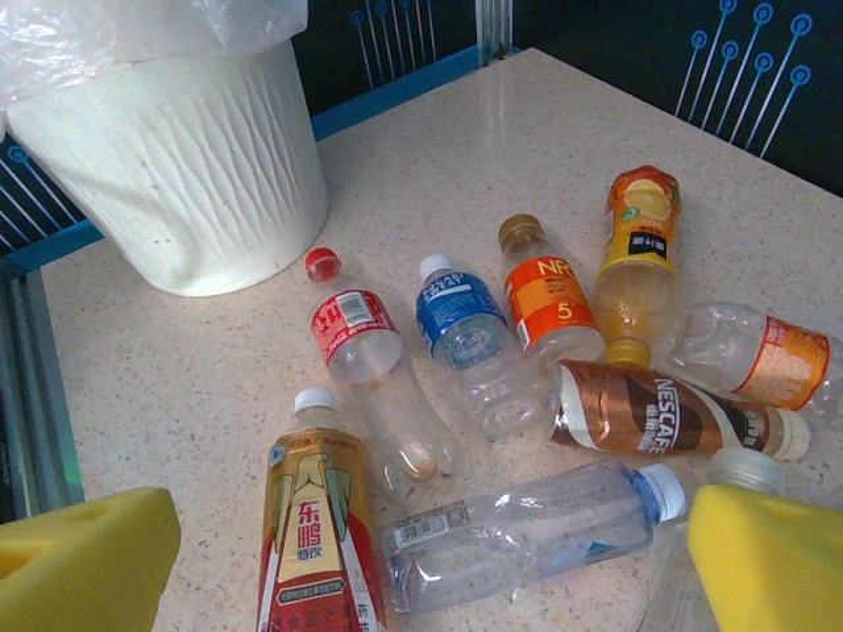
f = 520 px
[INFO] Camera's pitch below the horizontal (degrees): 51
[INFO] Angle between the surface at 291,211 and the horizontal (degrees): 86
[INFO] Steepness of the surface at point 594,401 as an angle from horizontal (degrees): 25
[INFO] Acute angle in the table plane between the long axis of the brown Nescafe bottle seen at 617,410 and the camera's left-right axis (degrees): 8
